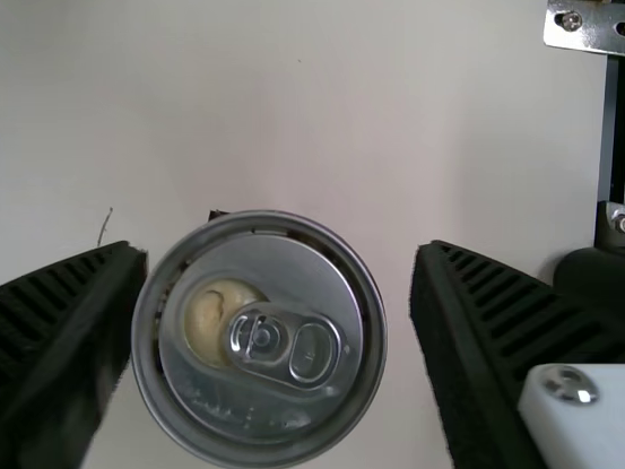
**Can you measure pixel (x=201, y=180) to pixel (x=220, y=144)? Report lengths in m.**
0.023 m

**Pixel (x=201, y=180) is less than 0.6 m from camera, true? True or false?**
true

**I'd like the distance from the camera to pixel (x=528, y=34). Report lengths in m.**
0.256 m

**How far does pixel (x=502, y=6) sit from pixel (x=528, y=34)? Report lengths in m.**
0.023 m

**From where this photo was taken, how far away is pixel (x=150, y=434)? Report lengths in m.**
0.240 m

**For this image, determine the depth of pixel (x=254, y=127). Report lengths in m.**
0.248 m

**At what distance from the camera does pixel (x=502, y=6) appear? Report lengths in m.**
0.256 m

